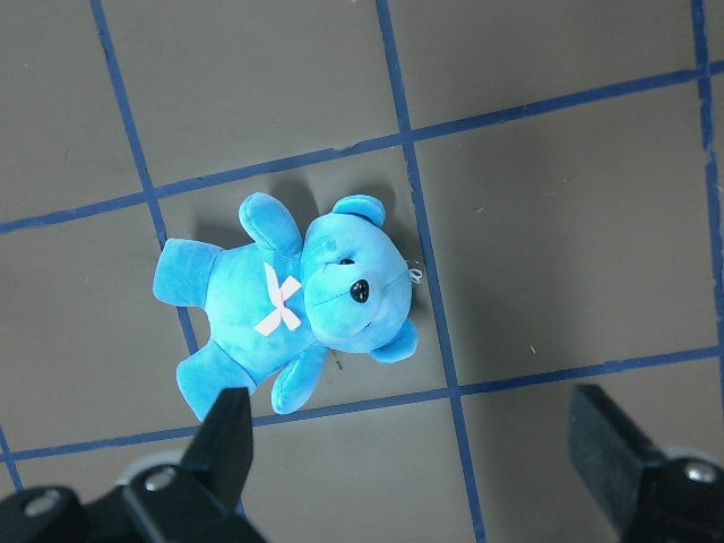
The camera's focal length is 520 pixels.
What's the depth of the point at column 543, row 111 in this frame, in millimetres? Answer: approximately 434 mm
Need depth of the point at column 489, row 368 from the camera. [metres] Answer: approximately 0.470 m
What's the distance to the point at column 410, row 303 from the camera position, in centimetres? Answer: approximately 43.2 cm
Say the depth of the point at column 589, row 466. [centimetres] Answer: approximately 12.9 cm
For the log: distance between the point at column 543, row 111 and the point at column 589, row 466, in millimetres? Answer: approximately 366 mm
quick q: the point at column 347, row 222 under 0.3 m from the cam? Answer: no
